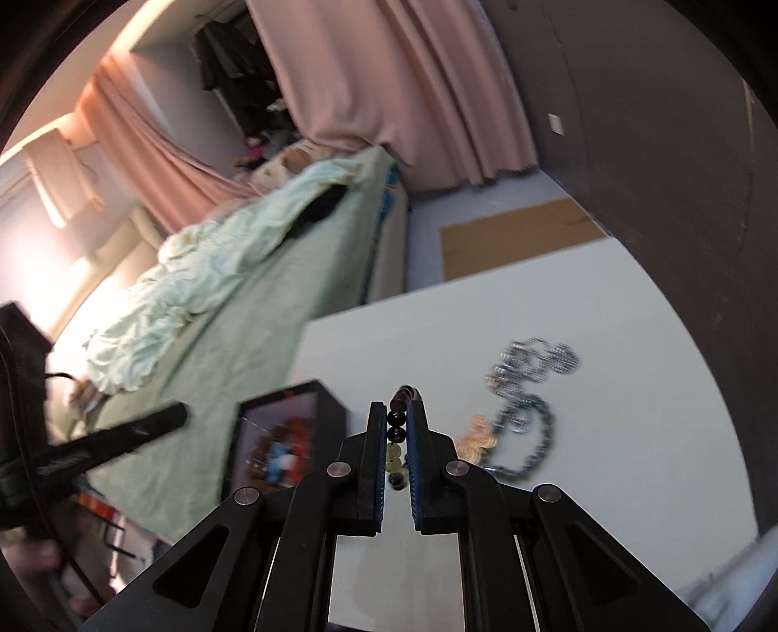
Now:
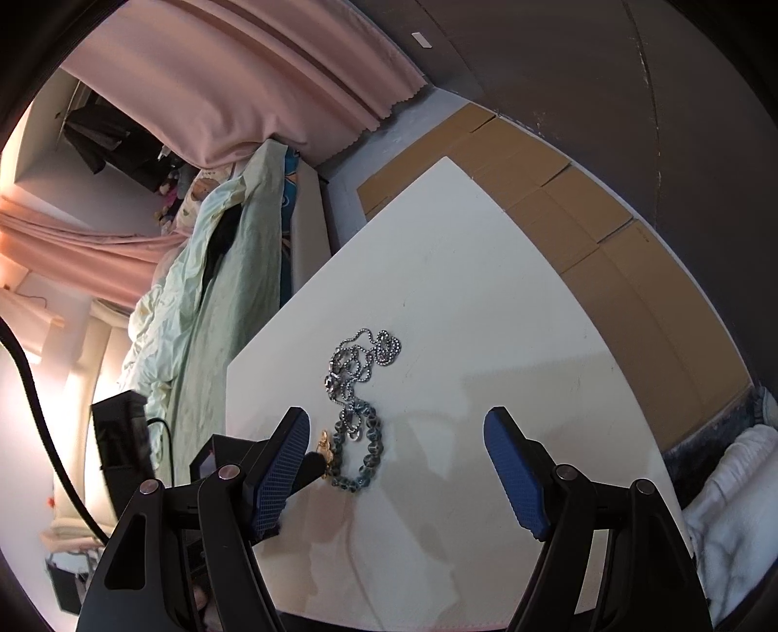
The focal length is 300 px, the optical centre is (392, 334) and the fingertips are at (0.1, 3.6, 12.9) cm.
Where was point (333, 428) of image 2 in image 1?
[492, 415]
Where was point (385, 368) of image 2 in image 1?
[562, 376]
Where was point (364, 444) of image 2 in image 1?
[532, 437]
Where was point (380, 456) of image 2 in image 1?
[551, 450]
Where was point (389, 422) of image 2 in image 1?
[564, 421]
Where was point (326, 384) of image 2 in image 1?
[489, 374]
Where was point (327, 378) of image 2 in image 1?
[492, 368]
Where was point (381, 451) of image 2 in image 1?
[552, 446]
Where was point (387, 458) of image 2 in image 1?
[559, 453]
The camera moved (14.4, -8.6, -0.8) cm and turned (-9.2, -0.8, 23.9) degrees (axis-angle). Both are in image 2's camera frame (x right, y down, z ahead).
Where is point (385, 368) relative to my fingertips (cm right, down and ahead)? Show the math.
In image 1: (562, 376)
Lens distortion: too large to triangulate
Estimated depth ≈ 22.4 cm
Right of the camera = (x - centre x) · depth / focal length = (385 - 392) · 22.4 / 300 = -0.5 cm
Down from the camera = (y - centre y) · depth / focal length = (368 - 334) · 22.4 / 300 = 2.5 cm
From the fingertips = (right, down, depth) - fingertips = (-0.5, 2.5, 22.4) - (0.1, 3.6, 12.9) = (-0.6, -1.1, 9.5) cm
Between the fingers? no
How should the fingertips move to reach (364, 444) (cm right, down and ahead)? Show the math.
In image 1: (532, 437)
Lens distortion: too large to triangulate
Estimated depth ≈ 21.4 cm
Right of the camera ≈ -2.1 cm
Down from the camera ≈ 8.3 cm
From the fingertips = (right, down, depth) - fingertips = (-2.1, 8.3, 21.4) - (0.1, 3.6, 12.9) = (-2.2, 4.7, 8.5) cm
Between the fingers? no
